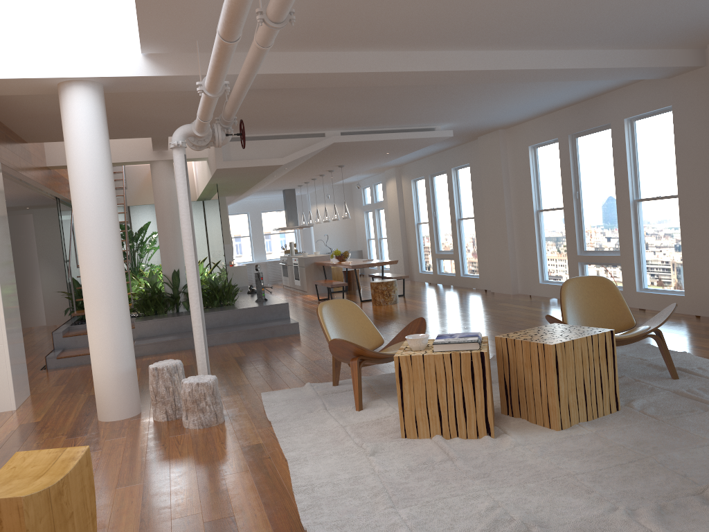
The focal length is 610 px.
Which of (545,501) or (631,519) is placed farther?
(545,501)

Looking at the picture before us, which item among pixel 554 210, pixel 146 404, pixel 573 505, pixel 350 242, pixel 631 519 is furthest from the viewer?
pixel 350 242

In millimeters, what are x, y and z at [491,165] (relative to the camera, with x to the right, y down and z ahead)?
(2301, -1695, 10331)

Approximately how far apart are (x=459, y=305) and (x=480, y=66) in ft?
15.0

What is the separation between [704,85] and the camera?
636 cm

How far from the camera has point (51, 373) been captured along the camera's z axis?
7.10 m

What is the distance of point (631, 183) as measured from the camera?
24.7 ft

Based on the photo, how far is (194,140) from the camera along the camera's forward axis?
528 cm

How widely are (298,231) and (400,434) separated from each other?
48.8 feet

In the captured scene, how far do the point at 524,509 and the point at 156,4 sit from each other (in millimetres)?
3507

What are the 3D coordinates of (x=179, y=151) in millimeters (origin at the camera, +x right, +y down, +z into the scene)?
(-1433, -939, 5032)

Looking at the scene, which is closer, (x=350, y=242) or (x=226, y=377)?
(x=226, y=377)

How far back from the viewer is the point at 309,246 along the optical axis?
18.4 meters

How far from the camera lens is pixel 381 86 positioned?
6154 mm

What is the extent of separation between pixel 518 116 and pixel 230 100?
5293 mm

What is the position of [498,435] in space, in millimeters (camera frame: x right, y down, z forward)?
(848, 1000, 3625)

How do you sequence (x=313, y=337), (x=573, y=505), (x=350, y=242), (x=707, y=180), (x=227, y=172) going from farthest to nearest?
1. (x=350, y=242)
2. (x=227, y=172)
3. (x=313, y=337)
4. (x=707, y=180)
5. (x=573, y=505)

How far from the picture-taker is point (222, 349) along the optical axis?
24.8 ft

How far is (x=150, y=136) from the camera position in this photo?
7611 millimetres

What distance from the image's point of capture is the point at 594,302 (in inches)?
195

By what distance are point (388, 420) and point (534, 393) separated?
968mm

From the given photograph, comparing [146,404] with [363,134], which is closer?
[146,404]

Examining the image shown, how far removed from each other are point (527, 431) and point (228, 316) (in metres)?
5.63
